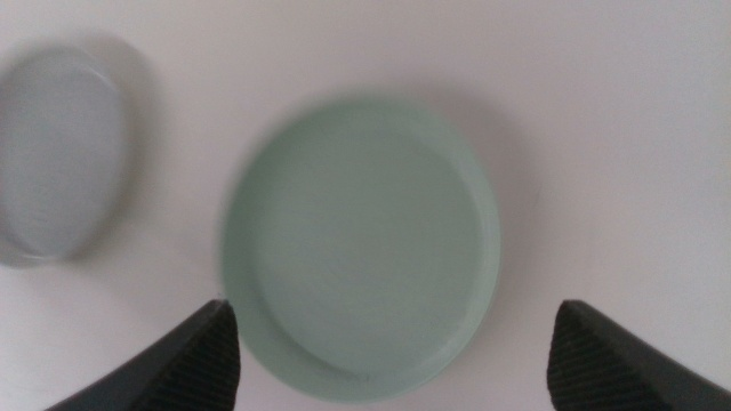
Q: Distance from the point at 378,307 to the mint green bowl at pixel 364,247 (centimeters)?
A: 4.2 centimeters
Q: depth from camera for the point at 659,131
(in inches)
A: 12.3 inches
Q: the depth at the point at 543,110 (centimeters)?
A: 33.9 centimeters
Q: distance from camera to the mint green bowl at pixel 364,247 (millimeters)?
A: 353 millimeters
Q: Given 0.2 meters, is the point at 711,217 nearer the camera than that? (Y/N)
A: N
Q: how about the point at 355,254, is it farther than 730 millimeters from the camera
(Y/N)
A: N
